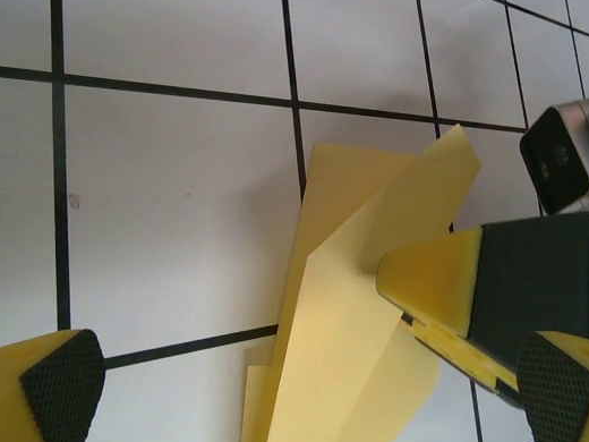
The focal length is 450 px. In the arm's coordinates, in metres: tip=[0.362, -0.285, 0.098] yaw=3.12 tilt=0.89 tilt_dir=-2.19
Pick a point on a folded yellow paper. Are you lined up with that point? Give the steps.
Folded yellow paper: pixel (340, 367)
Going straight down, the gripper lands at: (172, 326)
Gap right in the picture ≈ 0.062 m
Gap up in the picture ≈ -0.017 m
Picture right, in the arm's axes = (cos(yaw), sin(yaw)) = (cos(3.12), sin(3.12)) = (-1.000, 0.022)
Picture up, in the arm's axes = (-sin(yaw), cos(yaw)) = (-0.022, -1.000)
Move = gap right × picture right + gap up × picture up = 0.062 × (-1.000, 0.022) + (-0.017) × (-0.022, -1.000) = (-0.062, 0.018) m
Target = tip + move = (0.362, -0.285) + (-0.062, 0.018) = (0.300, -0.267) m
Distance to move = √((-0.062)² + 0.018²) = 0.065 m
Lined up (within 0.02 m)? 0.065 ≥ 0.02, so no
